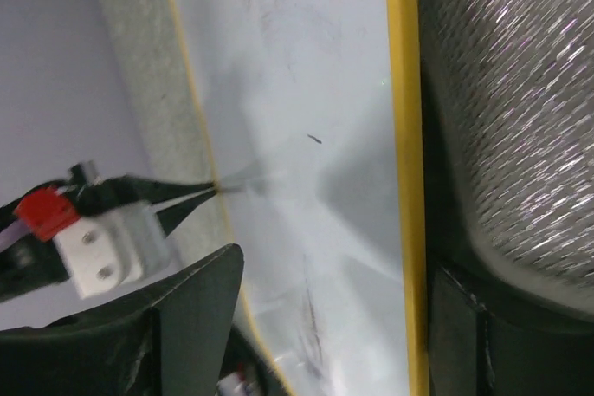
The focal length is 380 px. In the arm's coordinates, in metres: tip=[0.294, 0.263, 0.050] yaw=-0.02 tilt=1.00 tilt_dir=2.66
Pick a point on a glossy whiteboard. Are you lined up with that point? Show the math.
Glossy whiteboard: pixel (288, 56)
Spot straight below the gripper: (373, 235)
Error right in the picture ≈ -0.064 m
Error up in the picture ≈ 0.066 m
Picture right, in the arm's axes = (cos(yaw), sin(yaw)) = (cos(-0.02), sin(-0.02)) = (1.000, -0.020)
Picture up, in the arm's axes = (-sin(yaw), cos(yaw)) = (0.020, 1.000)
Move = error right × picture right + error up × picture up = -0.064 × (1.000, -0.020) + 0.066 × (0.020, 1.000) = (-0.063, 0.067) m
Target = tip + move = (0.294, 0.263) + (-0.063, 0.067) = (0.231, 0.330) m
Length of the move = √((-0.063)² + 0.067²) = 0.092 m
Lined up (within 0.02 m)? 0.092 ≥ 0.02, so no
